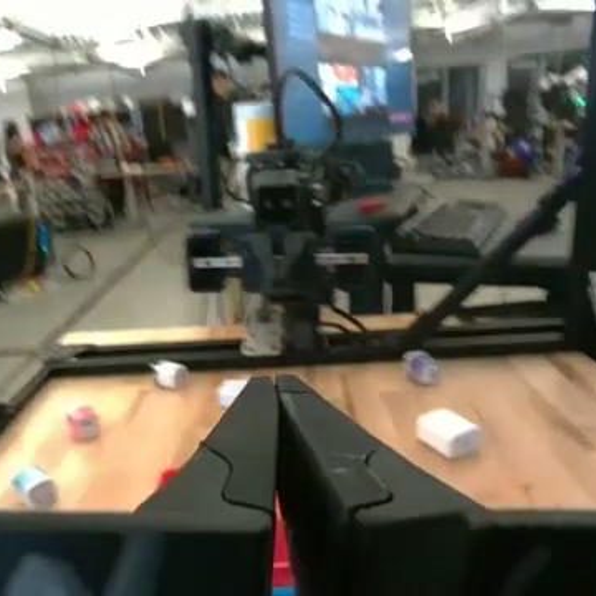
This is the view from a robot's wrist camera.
If the small white block at 446,431 were pushed sideways toward the image's nearest edge, would it go right or left? Right
Suppose the wrist-camera picture is spun 180 degrees. Of the monitor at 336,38 or the small white block at 446,431, which ends up closer to the image's top? The small white block
If this were one lens of a stereo pair, which would show the larger disparity between left and right images: the small white block at 446,431 or the monitor? The small white block
Which of the small white block at 446,431 or the monitor would a wiper moving downward from the image's top border reach sooner? The monitor
Stretching a string straight from the camera to each, which of the small white block at 446,431 or the monitor needs more string? The monitor
